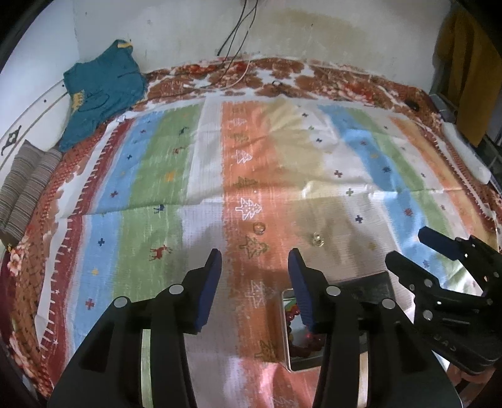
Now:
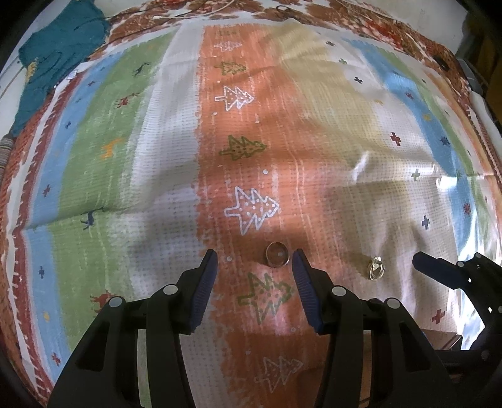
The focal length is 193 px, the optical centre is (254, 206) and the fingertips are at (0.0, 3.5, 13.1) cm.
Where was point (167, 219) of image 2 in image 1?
[207, 209]
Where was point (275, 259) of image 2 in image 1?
[258, 231]
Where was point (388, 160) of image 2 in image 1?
[325, 185]
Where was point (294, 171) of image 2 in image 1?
[269, 192]
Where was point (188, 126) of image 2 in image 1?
[216, 170]
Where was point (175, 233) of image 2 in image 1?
[210, 217]
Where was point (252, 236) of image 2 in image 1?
[248, 221]
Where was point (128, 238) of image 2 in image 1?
[185, 217]
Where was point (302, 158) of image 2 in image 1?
[274, 186]
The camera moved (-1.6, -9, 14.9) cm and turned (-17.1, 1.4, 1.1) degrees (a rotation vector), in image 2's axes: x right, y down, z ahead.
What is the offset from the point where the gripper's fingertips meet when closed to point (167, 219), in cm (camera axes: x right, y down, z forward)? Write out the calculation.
In image 1: (207, 209)
Lens distortion: small
Without the rotation = (207, 209) rotated by (17.1, -1.4, -1.1) degrees = (199, 151)
Disparity in y = 151 − 219 = -68 px
Pixels from centre = 151 − 206 = -55 px
Depth = (focal length × move down − pixels from centre × move ahead) / disparity = (193 × (-9) − (-55) × 14.9) / (-68) = (-1737 − (-819.5)) / (-68) = -917.5 / (-68) = 13.5 cm
Right of the camera ≈ -6.5 cm
Down from the camera ≈ 0.9 cm
From the fingertips = (right, down, depth) − fingertips = (-6.5, 0.9, 13.5) − (0.0, 3.5, 13.1) = (-6.5, -2.6, 0.4) cm
Between the fingers? no
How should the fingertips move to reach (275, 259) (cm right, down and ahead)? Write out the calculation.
In image 1: (258, 231)
Lens distortion: small
Without the rotation = (258, 231) rotated by (17.1, -1.4, -1.1) degrees = (253, 173)
Disparity in y = 173 − 259 = -86 px
Pixels from centre = 173 − 206 = -33 px
Depth = (focal length × move down − pixels from centre × move ahead) / disparity = (193 × (-9) − (-33) × 14.9) / (-86) = (-1737 − (-491.7)) / (-86) = -1245.3 / (-86) = 14.5 cm
Right of the camera = (x − centre x) × depth / focal length = (275 − 254) × 14.5 / 193 = 1.6 cm
Down from the camera = (y − centre y) × depth / focal length = (259 − 206) × 14.5 / 193 = 4.0 cm
From the fingertips = (right, down, depth) − fingertips = (1.6, 4.0, 14.5) − (0.0, 3.5, 13.1) = (1.6, 0.5, 1.4) cm
Between the fingers? maybe
